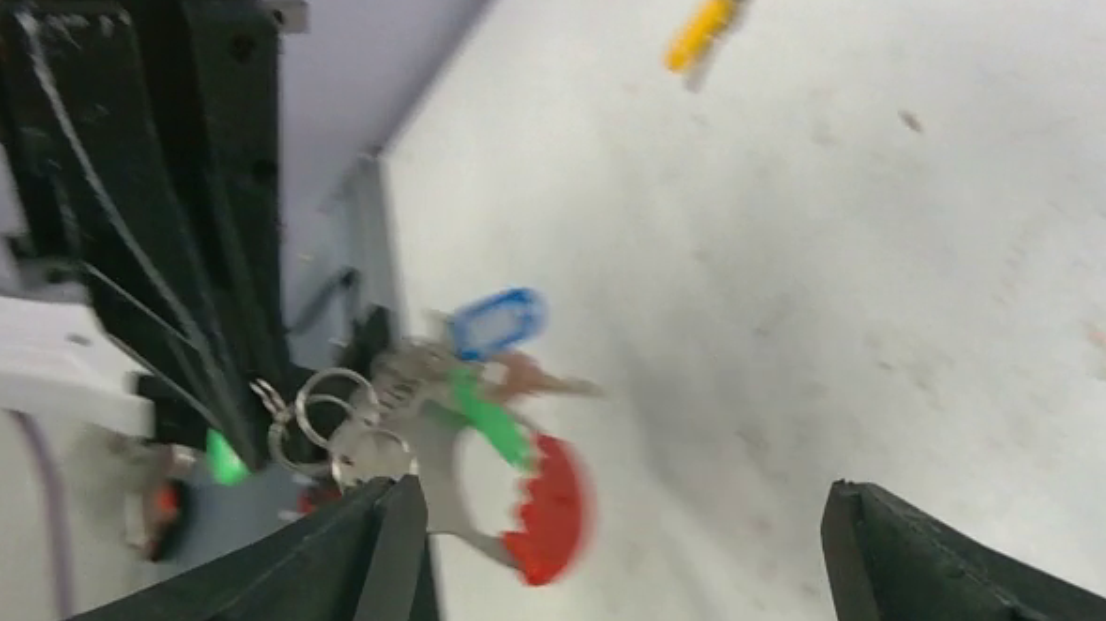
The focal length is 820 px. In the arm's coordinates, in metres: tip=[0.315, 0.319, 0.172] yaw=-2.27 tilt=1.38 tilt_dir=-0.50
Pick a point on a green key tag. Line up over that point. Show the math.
Green key tag: at (491, 417)
Where the gripper would land: (987, 604)
Gap right in the image ~ -0.097 m
Gap up in the image ~ 0.057 m
Image right, in the arm's axes = (cos(yaw), sin(yaw)) = (cos(-2.27), sin(-2.27)) = (-0.644, -0.765)
Image up, in the arm's axes = (-sin(yaw), cos(yaw)) = (0.765, -0.644)
Move = gap right * image right + gap up * image up = -0.097 * (-0.644, -0.765) + 0.057 * (0.765, -0.644) = (0.106, 0.037) m
New position = tip + move = (0.315, 0.319) + (0.106, 0.037) = (0.421, 0.356) m
Length of the move = sqrt(0.106**2 + 0.037**2) = 0.112 m
Lined up to begin with (within 0.02 m)? 0.112 >= 0.02, so no
